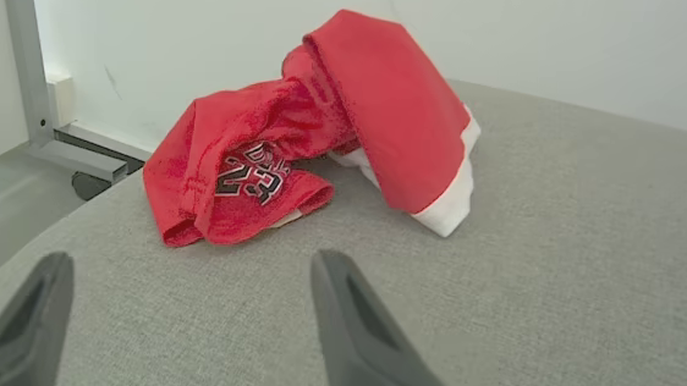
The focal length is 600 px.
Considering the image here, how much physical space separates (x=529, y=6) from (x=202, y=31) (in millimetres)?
415

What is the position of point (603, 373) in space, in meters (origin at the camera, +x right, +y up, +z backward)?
(0.105, -0.076, -0.272)

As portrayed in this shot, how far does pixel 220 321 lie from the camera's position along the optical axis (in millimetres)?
271

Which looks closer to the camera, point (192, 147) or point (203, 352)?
point (203, 352)

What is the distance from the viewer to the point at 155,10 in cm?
86.0

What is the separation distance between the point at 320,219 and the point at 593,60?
46.9cm

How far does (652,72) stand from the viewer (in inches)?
27.27

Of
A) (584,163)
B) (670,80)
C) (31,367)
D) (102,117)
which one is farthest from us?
(102,117)

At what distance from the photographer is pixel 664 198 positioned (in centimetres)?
39.7

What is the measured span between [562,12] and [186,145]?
503 mm

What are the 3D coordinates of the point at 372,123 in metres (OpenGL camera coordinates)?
(0.012, 0.035, -0.321)

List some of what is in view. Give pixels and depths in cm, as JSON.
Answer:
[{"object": "garment", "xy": [314, 130], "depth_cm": 35.0}]

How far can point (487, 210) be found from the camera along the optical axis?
1.196 feet

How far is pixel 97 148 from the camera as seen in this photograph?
981 mm

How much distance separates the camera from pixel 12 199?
983 millimetres

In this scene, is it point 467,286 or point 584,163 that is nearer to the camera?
point 467,286

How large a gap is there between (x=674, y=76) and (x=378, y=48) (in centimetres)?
45.6

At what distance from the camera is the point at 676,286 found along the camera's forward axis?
323 millimetres
